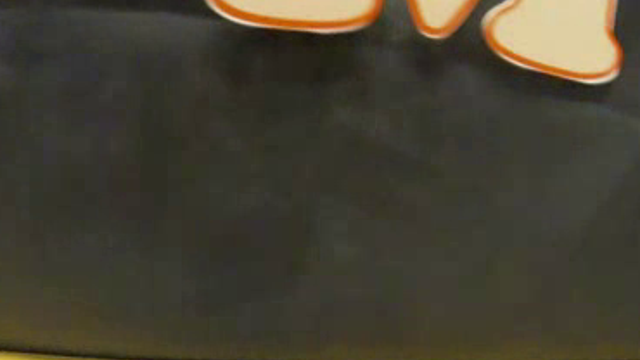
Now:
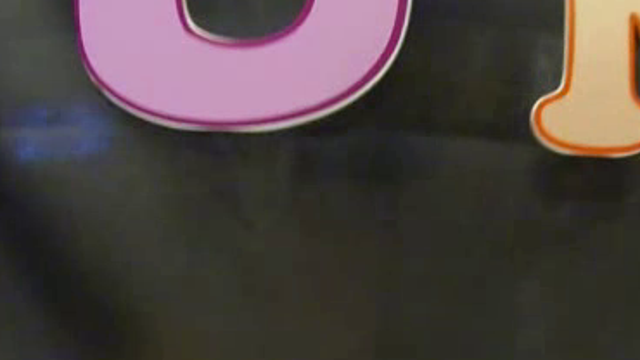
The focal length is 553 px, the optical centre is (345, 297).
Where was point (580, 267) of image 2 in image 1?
[266, 163]
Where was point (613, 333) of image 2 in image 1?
[313, 243]
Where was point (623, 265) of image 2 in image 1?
[323, 164]
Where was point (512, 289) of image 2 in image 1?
[183, 187]
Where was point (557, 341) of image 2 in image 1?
[242, 250]
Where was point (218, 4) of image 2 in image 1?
out of view
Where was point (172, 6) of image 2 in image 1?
out of view
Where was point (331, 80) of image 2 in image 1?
out of view
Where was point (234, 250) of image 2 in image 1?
out of view
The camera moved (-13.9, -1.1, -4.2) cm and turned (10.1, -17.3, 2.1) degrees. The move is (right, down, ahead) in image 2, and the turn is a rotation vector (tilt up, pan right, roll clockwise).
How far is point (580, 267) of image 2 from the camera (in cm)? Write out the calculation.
Match in image 1: (266, 163)
Lens distortion: too large to triangulate
Estimated depth ≈ 43.9 cm
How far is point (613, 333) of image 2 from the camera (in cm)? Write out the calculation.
Match in image 1: (313, 243)
Lens distortion: too large to triangulate
Estimated depth ≈ 46.3 cm
